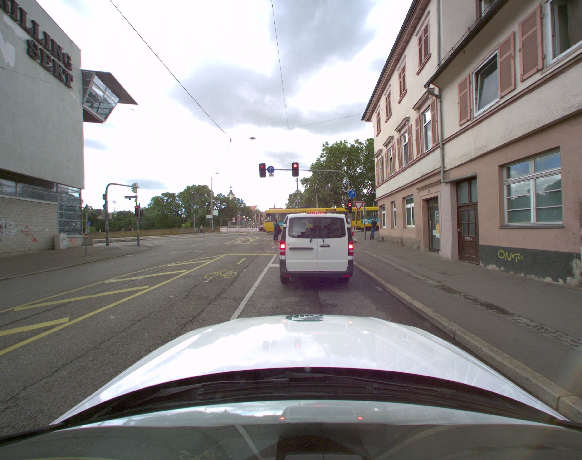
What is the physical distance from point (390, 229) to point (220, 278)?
509 inches

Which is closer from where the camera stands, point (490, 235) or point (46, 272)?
point (490, 235)

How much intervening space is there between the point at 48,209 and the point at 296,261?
20.6m

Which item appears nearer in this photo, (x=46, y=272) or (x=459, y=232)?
(x=459, y=232)

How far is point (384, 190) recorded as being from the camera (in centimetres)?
1698

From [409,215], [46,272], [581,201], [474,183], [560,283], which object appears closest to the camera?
[581,201]

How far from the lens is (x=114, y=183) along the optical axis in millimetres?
23268

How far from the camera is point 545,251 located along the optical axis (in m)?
5.28

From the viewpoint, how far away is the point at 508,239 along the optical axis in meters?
6.30

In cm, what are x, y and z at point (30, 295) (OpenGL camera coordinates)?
(-617, -153, -580)

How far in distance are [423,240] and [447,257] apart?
219 cm

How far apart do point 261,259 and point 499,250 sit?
8.51 m

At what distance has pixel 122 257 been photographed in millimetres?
13387

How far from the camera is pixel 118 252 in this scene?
15629mm

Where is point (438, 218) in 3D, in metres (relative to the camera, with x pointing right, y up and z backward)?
(6.43, 0.50, -9.70)

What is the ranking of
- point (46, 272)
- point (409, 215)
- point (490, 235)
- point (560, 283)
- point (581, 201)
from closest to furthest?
point (581, 201) → point (560, 283) → point (490, 235) → point (46, 272) → point (409, 215)

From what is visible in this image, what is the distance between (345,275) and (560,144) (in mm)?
5641

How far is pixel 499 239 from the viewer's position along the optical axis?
6591 millimetres

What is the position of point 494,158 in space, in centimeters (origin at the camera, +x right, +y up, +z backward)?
(613, 211, -662)

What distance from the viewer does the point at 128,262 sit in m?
10.6

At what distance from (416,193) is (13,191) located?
76.4 ft

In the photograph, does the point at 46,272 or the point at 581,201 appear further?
the point at 46,272

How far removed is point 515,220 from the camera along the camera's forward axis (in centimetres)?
625
